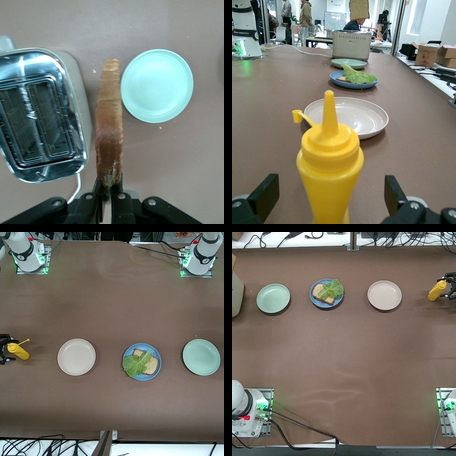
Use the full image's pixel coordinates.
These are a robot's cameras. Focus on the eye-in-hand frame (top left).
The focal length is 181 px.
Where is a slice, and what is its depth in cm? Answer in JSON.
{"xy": [109, 122], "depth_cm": 12.5}
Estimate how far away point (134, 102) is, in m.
0.509
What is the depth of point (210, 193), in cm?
64.9
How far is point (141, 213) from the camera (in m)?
0.108
